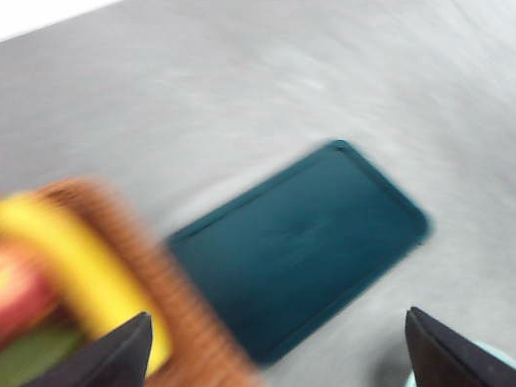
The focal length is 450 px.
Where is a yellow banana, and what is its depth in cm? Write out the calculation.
Pixel: (103, 293)
Endpoints: (8, 197), (166, 360)
Apparent size = √((166 − 8)² + (360 − 197)²) = 227 px
Physical size ≈ 18.7 cm
Distance = focal length × physical size / apparent size = 450 × 18.7 / 227 = 37.1 cm
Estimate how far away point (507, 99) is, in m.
0.629
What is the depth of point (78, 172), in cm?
47.9
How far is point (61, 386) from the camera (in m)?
0.084
